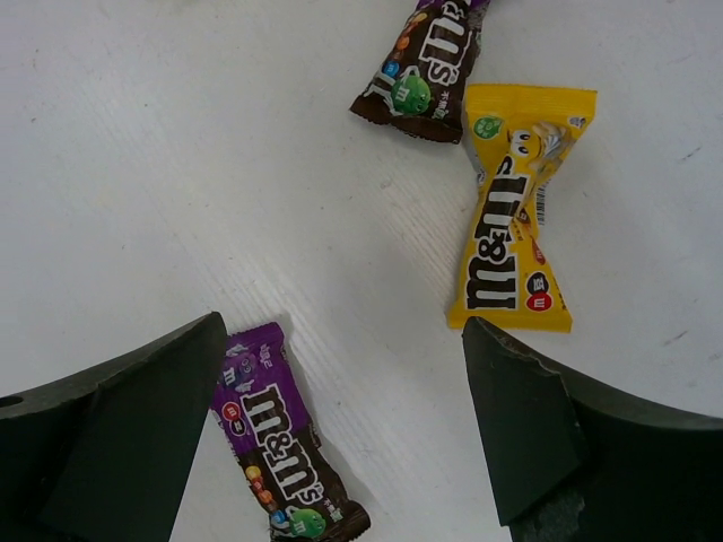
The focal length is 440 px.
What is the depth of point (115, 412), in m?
0.09
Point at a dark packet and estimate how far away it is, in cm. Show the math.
Position in the image: (262, 414)
Edge pixels: (238, 462), (313, 427)
Size in pixels = √((313 - 238)² + (462 - 427)²) = 83 px
Physical size ≈ 4.6 cm
Depth = focal length · physical size / size in pixels = 440 · 4.6 / 83 = 24.4 cm
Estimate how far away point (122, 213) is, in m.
0.27
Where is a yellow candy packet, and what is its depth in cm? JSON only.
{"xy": [525, 129], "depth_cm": 21.6}
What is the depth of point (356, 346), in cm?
26.2
